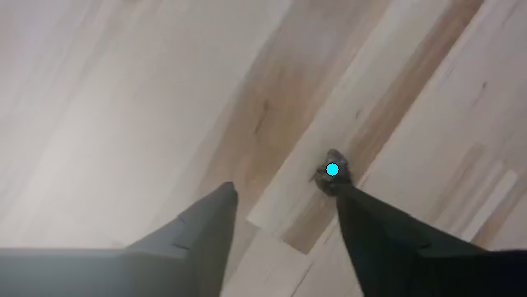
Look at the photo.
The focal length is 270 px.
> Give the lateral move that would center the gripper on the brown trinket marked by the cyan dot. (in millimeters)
28 mm to the right
